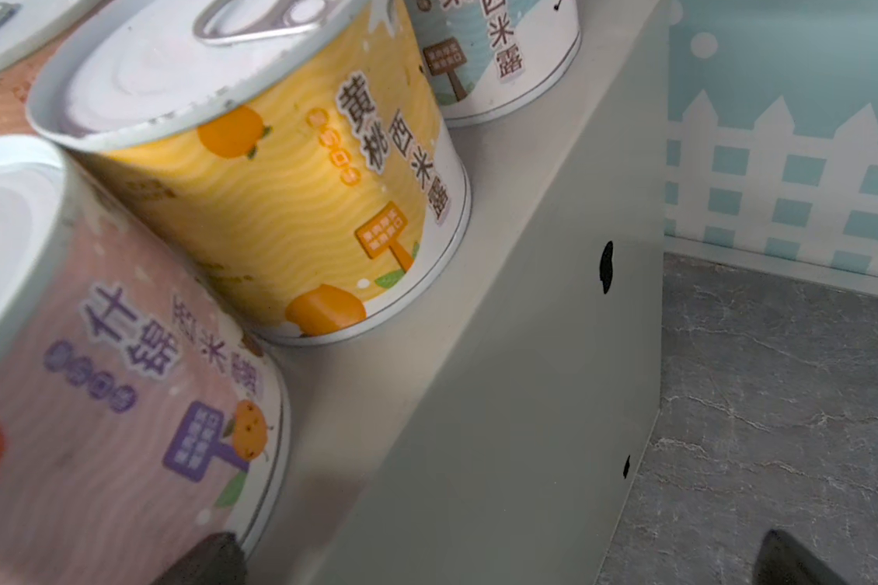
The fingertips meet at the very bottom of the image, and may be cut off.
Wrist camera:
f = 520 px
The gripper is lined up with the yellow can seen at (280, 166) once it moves 1.5 inches to the left and 2.4 inches up.
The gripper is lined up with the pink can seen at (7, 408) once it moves 2.3 inches to the left and 1.8 inches up.
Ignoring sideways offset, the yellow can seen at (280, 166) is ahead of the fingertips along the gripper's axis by 1.2 inches.
